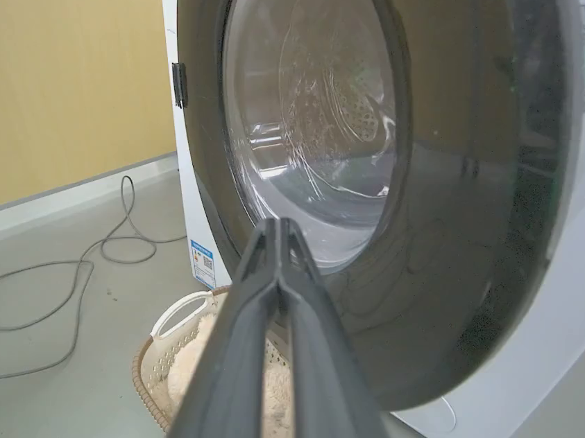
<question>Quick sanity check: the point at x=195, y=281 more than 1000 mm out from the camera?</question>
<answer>No.</answer>
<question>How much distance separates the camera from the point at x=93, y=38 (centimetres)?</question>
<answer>Looks like 88 cm.</answer>
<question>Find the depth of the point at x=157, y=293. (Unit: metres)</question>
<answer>Its depth is about 0.76 m.</answer>
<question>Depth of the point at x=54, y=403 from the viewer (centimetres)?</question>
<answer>54 cm from the camera.</answer>
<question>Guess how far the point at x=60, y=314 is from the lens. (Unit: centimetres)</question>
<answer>69 cm from the camera.</answer>
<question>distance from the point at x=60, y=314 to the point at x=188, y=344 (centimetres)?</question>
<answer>About 38 cm, straight-line.</answer>
